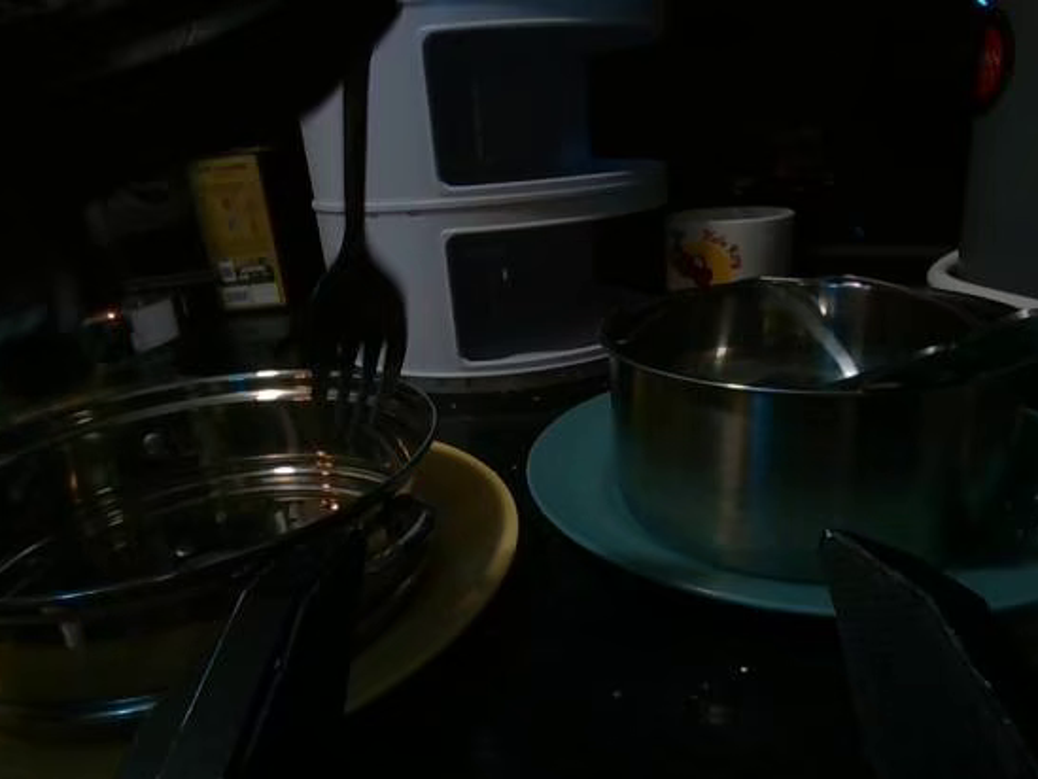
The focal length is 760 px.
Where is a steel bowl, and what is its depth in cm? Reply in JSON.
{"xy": [743, 458], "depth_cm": 23.7}
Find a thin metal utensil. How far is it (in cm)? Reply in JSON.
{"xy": [1020, 339], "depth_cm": 23.7}
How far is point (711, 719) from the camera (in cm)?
20.5
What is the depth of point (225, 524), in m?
0.280
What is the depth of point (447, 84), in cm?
40.9
